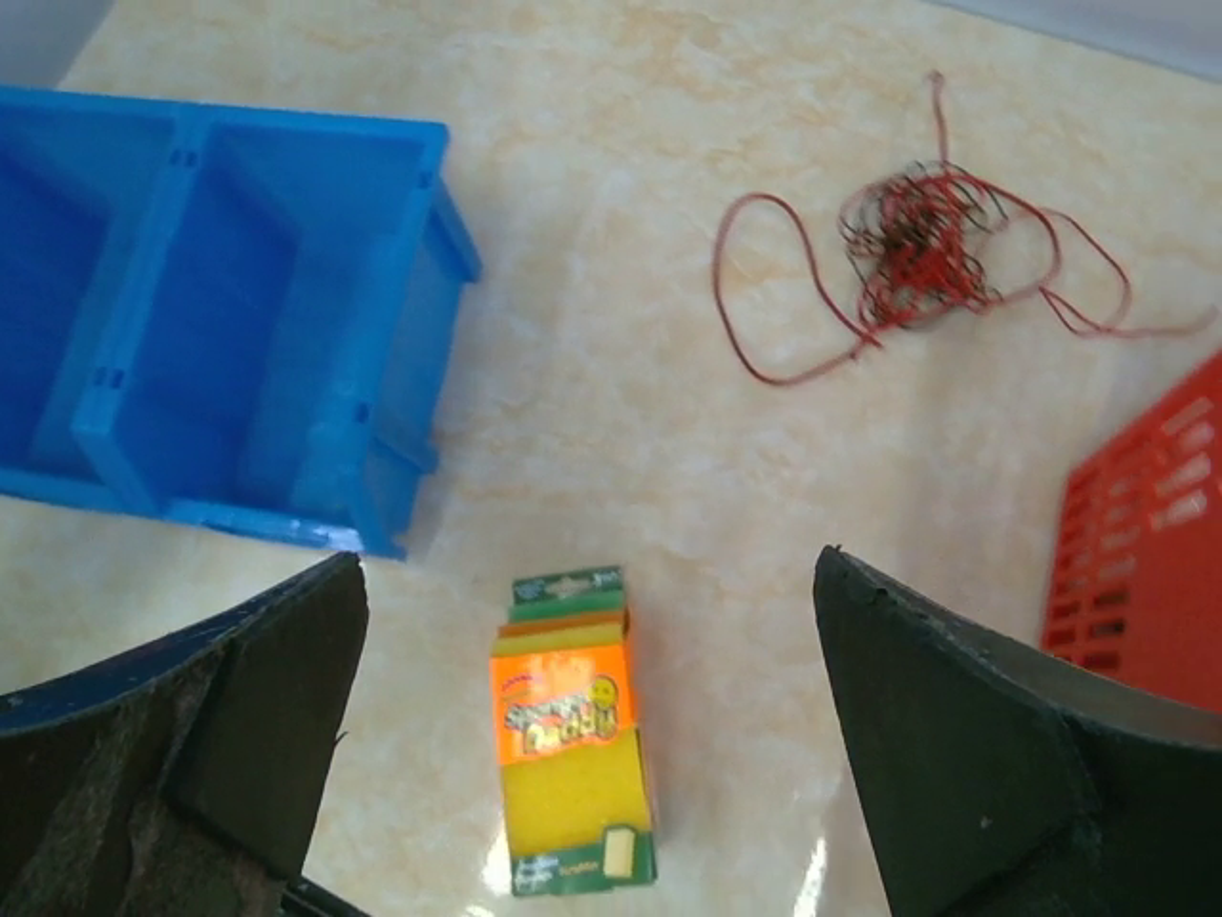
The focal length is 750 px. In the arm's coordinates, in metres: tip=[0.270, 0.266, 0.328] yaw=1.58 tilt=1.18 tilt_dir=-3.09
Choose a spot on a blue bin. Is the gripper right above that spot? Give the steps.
Blue bin: pixel (252, 392)
Going straight down, the gripper lands at: (648, 653)
Offset right in the picture ≈ -0.261 m
Offset up in the picture ≈ 0.167 m
Picture right, in the arm's axes = (cos(yaw), sin(yaw)) = (cos(1.58), sin(1.58)) = (-0.009, 1.000)
Picture up, in the arm's axes = (-sin(yaw), cos(yaw)) = (-1.000, -0.009)
Move = offset right * picture right + offset up * picture up = -0.261 * (-0.009, 1.000) + 0.167 * (-1.000, -0.009) = (-0.165, -0.263) m
New position = tip + move = (0.270, 0.266) + (-0.165, -0.263) = (0.105, 0.003) m
Length of the move = sqrt((-0.165)^2 + (-0.263)^2) = 0.310 m
Lined up (within 0.02 m)? 0.310 >= 0.02, so no
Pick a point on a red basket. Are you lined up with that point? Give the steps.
Red basket: pixel (1135, 593)
Going straight down, the gripper lands at: (648, 653)
Offset right in the picture ≈ 0.217 m
Offset up in the picture ≈ 0.019 m
Picture right, in the arm's axes = (cos(yaw), sin(yaw)) = (cos(1.58), sin(1.58)) = (-0.009, 1.000)
Picture up, in the arm's axes = (-sin(yaw), cos(yaw)) = (-1.000, -0.009)
Move = offset right * picture right + offset up * picture up = 0.217 * (-0.009, 1.000) + 0.019 * (-1.000, -0.009) = (-0.021, 0.217) m
New position = tip + move = (0.270, 0.266) + (-0.021, 0.217) = (0.249, 0.483) m
Length of the move = sqrt((-0.021)^2 + 0.217^2) = 0.218 m
Lined up (within 0.02 m)? 0.218 >= 0.02, so no
